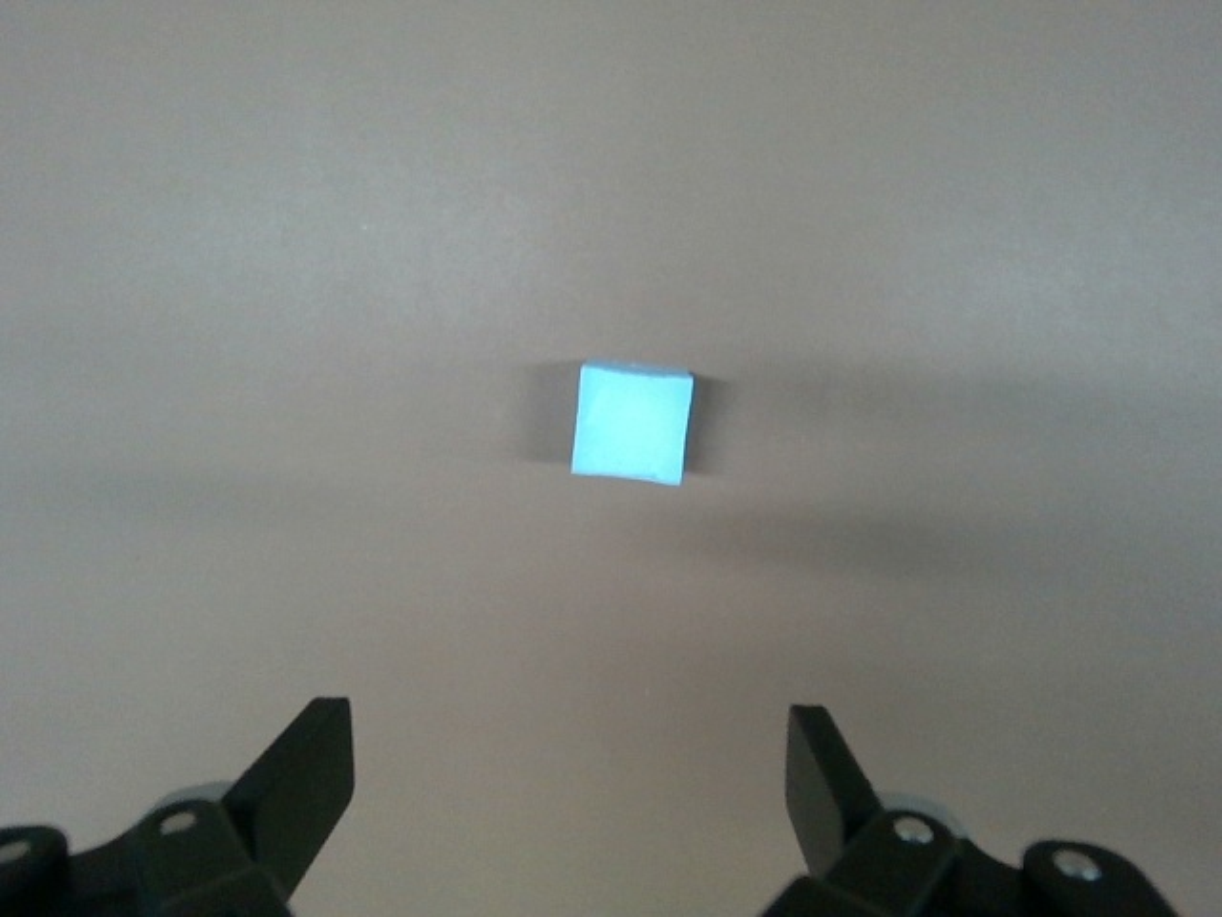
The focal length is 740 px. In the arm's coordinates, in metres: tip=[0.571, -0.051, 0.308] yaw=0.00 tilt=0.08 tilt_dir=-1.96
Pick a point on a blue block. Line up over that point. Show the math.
Blue block: pixel (634, 409)
Going straight down, the gripper lands at: (616, 484)
Offset right in the picture ≈ 0.013 m
Offset up in the picture ≈ 0.052 m
Picture right, in the arm's axes = (cos(yaw), sin(yaw)) = (cos(0.00), sin(0.00)) = (1.000, 0.000)
Picture up, in the arm's axes = (-sin(yaw), cos(yaw)) = (0.000, 1.000)
Move = offset right * picture right + offset up * picture up = 0.013 * (1.000, 0.000) + 0.052 * (0.000, 1.000) = (0.013, 0.052) m
Target = tip + move = (0.571, -0.051) + (0.013, 0.052) = (0.584, 0.001) m
Length of the move = sqrt(0.013^2 + 0.052^2) = 0.054 m
Lined up before moving (within 0.02 m)? 0.054 >= 0.02, so no
